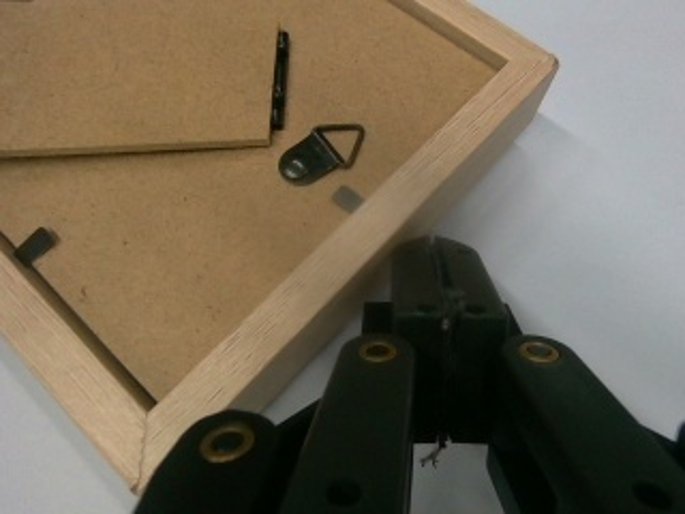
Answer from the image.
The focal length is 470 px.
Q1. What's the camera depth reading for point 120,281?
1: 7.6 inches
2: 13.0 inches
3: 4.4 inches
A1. 3

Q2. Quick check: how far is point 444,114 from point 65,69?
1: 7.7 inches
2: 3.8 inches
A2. 2

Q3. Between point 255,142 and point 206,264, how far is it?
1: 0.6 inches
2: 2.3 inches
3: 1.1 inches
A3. 3

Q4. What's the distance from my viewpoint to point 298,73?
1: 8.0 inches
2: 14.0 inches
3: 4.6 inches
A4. 3

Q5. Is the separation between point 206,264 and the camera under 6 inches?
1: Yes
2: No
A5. 1

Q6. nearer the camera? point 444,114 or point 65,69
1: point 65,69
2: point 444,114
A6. 2

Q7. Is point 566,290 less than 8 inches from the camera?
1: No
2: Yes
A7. 2

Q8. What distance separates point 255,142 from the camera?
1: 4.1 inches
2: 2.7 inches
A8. 1

